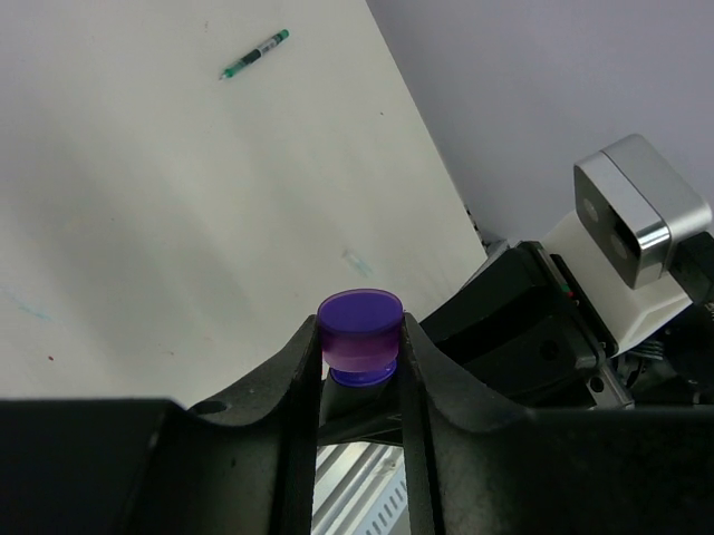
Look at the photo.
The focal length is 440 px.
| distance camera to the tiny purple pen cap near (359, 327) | 12.8 centimetres |
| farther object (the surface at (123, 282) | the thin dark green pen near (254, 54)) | The thin dark green pen near (254, 54) |
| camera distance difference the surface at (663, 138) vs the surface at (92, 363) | 23.8 centimetres |
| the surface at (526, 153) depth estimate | 66.7 centimetres |
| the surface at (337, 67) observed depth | 56.2 centimetres |
